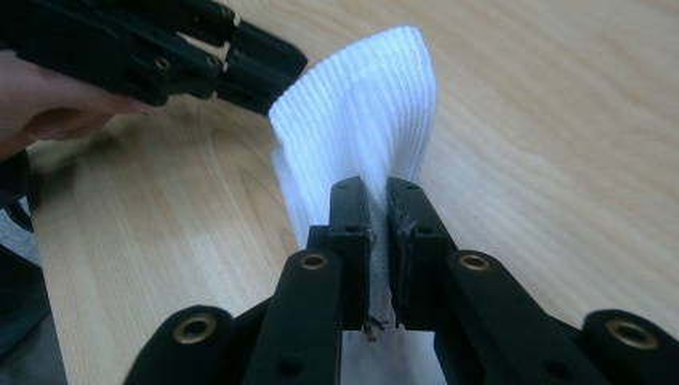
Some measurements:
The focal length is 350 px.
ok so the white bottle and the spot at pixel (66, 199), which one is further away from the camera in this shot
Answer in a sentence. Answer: I can't tell, because I don't see any white bottle.
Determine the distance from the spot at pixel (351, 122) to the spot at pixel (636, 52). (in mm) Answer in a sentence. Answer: The direct distance between the spot at pixel (351, 122) and the spot at pixel (636, 52) works out to 204mm.
